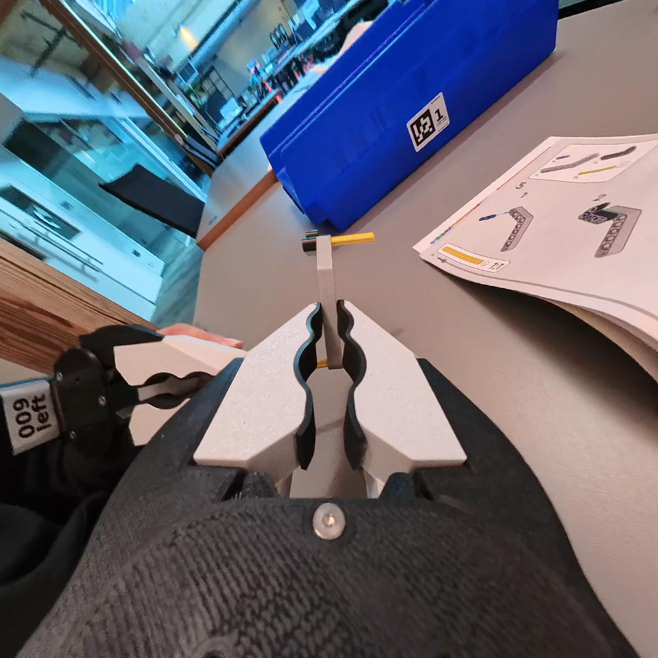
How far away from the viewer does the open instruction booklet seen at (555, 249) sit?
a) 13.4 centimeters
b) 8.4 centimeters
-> a) 13.4 centimeters
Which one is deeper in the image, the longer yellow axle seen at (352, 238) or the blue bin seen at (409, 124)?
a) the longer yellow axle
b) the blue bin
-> b) the blue bin
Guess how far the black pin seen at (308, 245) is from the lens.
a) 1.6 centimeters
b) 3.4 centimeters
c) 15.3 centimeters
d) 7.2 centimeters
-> c) 15.3 centimeters
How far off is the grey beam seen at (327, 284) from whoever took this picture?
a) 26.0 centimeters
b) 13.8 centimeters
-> b) 13.8 centimeters
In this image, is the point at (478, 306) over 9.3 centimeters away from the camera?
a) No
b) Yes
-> b) Yes
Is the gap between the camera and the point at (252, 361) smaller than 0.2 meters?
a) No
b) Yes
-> b) Yes
